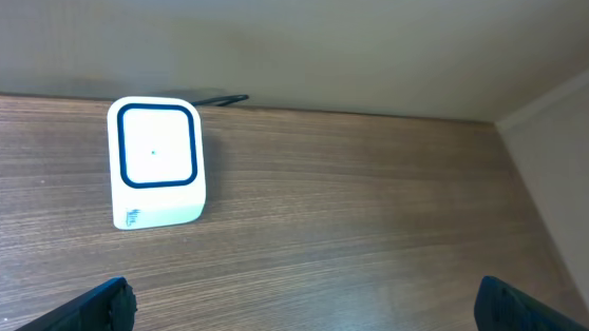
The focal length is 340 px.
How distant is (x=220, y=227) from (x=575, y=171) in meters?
0.706

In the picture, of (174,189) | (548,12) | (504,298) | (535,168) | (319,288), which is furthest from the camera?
(535,168)

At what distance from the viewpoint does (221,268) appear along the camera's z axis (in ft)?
1.307

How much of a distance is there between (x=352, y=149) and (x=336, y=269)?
0.204 metres

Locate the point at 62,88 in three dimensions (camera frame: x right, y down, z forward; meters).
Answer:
(-0.278, -0.093, 0.420)

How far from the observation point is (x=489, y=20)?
475 mm

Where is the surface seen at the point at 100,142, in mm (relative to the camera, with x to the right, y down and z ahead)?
(-227, -26, 407)

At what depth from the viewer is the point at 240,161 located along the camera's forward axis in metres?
0.471

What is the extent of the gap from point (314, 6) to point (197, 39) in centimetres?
13.8

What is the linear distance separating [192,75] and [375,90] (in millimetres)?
293

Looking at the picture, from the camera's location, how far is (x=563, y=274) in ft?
2.170

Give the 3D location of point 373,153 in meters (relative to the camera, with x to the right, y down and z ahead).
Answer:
(0.135, -0.021, 0.586)

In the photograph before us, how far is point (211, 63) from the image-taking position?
17.26 inches

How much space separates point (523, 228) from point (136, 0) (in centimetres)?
75.7

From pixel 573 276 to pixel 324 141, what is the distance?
0.599 metres

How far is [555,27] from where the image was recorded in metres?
0.516

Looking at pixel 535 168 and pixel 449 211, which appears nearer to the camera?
pixel 449 211

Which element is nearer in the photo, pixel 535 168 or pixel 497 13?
pixel 497 13

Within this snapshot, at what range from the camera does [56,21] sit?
0.339m

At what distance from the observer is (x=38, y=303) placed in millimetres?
318

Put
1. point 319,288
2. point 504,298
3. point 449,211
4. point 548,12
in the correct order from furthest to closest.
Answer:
point 449,211 > point 548,12 > point 319,288 > point 504,298

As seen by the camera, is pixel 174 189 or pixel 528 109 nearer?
pixel 174 189

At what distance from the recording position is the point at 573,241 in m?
0.670
